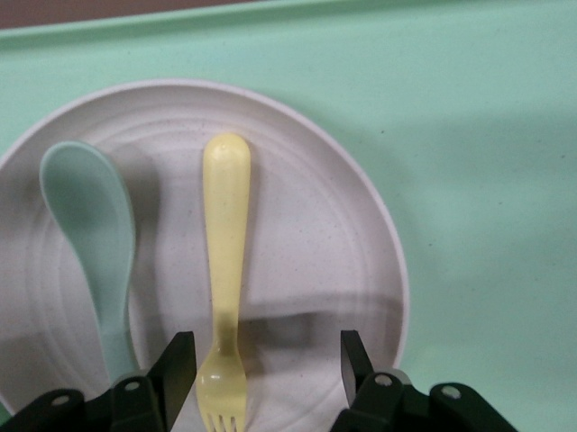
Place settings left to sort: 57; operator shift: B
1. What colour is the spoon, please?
Pale bluish green.
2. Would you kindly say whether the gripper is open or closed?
It is open.
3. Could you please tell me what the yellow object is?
The yellow object is a fork.
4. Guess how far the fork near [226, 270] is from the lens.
I'd estimate 16.6 cm.
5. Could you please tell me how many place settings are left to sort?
57 place settings.
